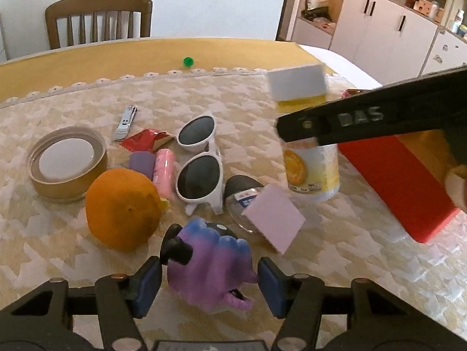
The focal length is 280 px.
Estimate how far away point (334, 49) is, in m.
2.219
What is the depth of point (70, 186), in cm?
20.2
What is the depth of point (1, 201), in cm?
20.2
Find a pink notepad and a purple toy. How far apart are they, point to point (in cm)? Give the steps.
Pink notepad: at (273, 215), depth ≈ 20.4 cm
Purple toy: at (207, 262), depth ≈ 13.3 cm
Gap in the image plane ≈ 5.2 cm
Depth gap = 20.4 - 13.3 = 7.1 cm
Total distance = √(gap in the image plane² + depth gap²) = √(5.2² + 7.1²) = 8.8 cm
